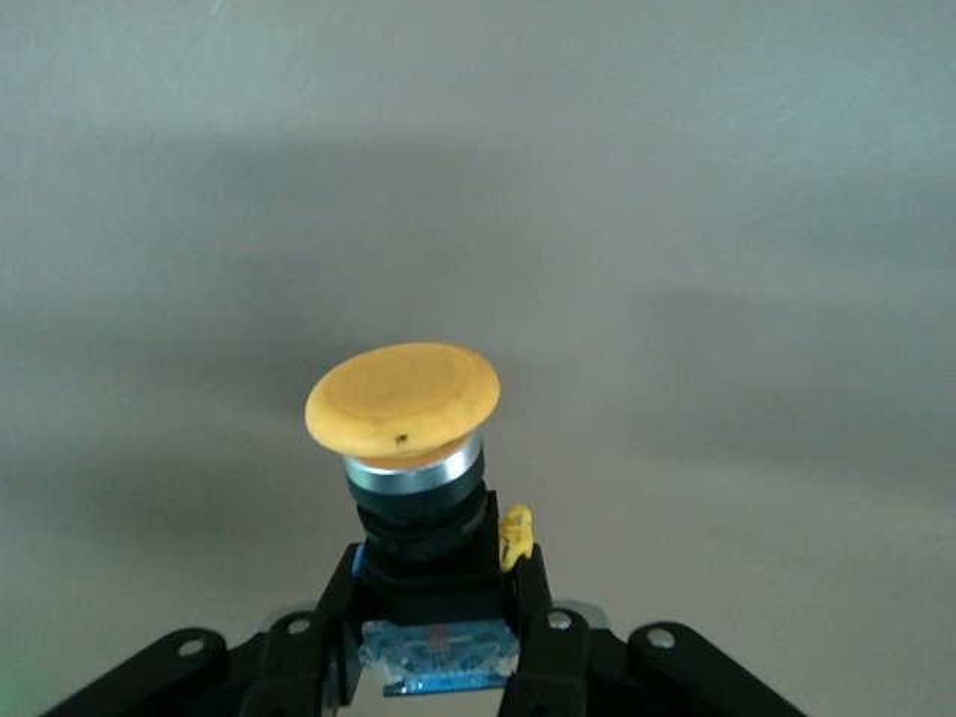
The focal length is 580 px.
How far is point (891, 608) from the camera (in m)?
0.307
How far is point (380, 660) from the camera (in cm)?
13.0
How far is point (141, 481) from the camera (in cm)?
34.2
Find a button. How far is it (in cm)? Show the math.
Pixel: (407, 450)
Edges: (305, 405), (496, 405)
Size in the image = 496 − 305 = 191 px
True size ≈ 3.9 cm
Depth = focal length × true size ÷ size in the image = 580 × 3.9 ÷ 191 = 11.8 cm
